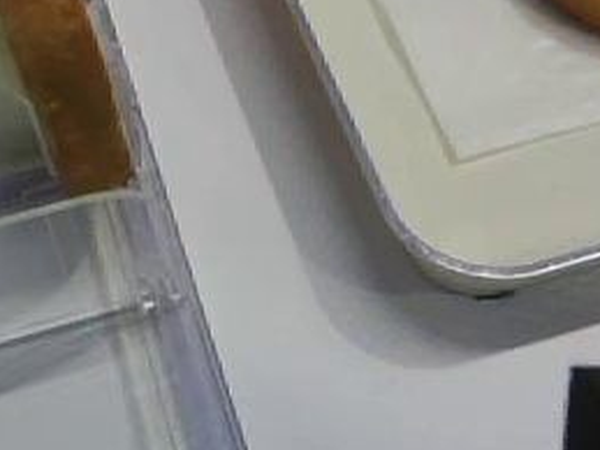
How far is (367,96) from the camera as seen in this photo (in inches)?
13.77

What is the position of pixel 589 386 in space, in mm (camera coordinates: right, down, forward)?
(28, 16, 114)

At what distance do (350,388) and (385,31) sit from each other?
0.122 m

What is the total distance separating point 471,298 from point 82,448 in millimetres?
112

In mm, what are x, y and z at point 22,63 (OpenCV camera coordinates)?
(-64, -37, 255)

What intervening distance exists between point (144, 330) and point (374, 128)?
93mm

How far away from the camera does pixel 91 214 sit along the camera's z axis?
328 mm

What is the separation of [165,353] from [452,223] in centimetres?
8.9

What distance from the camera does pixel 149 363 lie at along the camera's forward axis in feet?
0.998

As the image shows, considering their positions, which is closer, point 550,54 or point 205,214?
point 205,214

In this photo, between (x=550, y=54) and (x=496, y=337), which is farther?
(x=550, y=54)

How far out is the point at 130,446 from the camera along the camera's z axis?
0.292 metres

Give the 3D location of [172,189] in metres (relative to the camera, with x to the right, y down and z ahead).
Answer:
(-0.038, -0.011, 0.333)

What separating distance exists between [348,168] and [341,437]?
8.4 cm

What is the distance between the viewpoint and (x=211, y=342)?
307 millimetres

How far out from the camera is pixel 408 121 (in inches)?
13.57

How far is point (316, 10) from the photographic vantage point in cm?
36.7

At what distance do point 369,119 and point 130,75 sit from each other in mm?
77

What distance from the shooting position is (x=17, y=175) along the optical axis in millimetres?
327

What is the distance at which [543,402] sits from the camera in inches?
11.84
